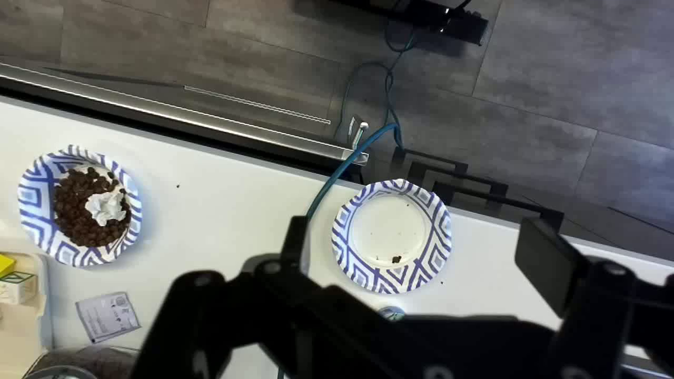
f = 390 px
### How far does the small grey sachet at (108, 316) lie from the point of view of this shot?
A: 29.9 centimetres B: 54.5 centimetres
B

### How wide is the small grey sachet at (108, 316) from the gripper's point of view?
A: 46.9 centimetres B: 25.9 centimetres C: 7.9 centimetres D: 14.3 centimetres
C

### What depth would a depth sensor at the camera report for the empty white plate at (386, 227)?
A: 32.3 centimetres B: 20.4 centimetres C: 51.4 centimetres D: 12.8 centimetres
C

